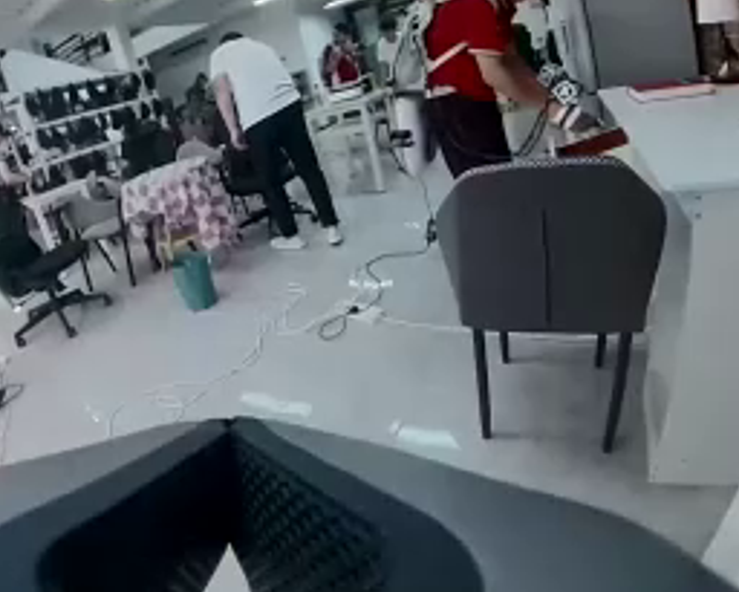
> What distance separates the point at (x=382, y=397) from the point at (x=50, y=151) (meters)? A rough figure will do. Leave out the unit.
3.6
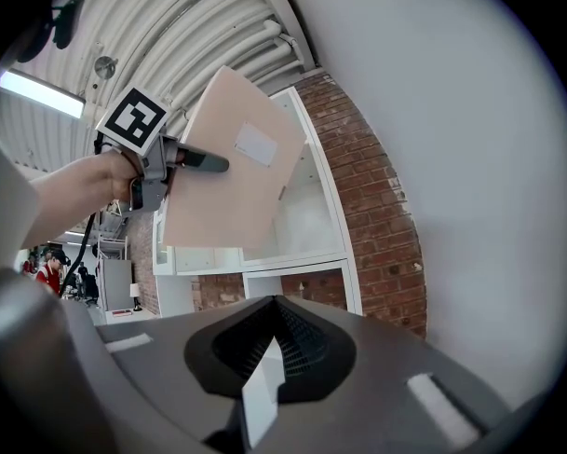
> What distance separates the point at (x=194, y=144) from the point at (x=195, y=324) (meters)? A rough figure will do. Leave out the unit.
0.2
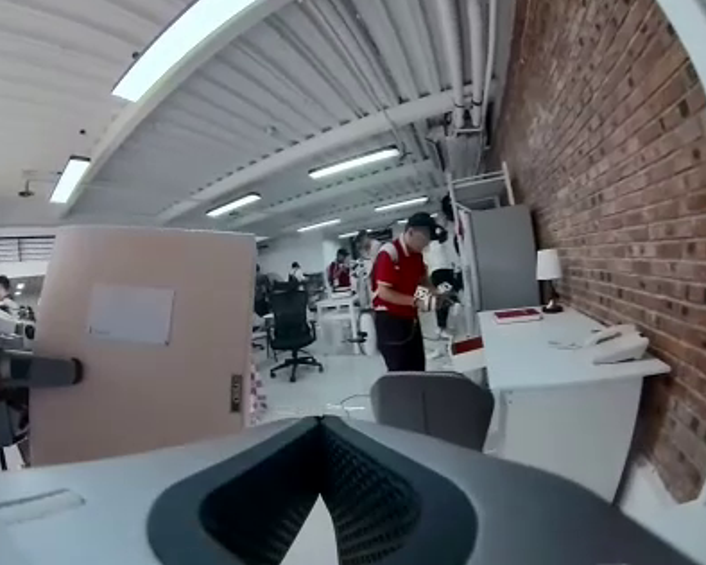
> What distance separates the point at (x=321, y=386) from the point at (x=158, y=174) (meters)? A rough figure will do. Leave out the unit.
3.5
